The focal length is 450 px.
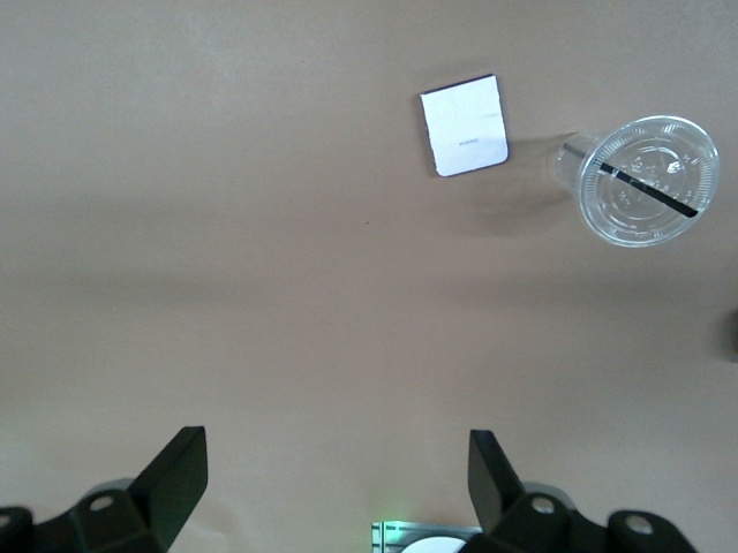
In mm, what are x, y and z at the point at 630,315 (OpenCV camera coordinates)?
(301, 43, 516)

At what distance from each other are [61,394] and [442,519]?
58.3 centimetres

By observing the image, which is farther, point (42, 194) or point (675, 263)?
point (42, 194)

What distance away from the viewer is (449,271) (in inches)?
20.33

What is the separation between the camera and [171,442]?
13.5 centimetres

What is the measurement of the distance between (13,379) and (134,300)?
249 millimetres

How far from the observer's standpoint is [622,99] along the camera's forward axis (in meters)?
0.437

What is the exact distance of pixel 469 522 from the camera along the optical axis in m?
0.655

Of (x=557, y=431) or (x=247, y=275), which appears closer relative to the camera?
(x=247, y=275)

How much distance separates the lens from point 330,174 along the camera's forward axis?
0.489 meters

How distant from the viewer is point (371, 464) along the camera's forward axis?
631mm

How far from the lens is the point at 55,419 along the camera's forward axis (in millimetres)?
654

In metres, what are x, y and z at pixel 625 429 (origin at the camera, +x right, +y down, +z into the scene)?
(0.328, 0.195, 0.572)

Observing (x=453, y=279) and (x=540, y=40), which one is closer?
(x=540, y=40)

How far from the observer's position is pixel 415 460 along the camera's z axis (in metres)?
0.621

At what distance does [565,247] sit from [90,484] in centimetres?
77.9

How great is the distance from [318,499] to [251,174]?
1.580 ft

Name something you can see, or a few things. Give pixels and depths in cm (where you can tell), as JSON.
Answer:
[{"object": "clear plastic cup", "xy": [645, 180]}, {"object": "phone", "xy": [462, 123], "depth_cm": 45.2}]
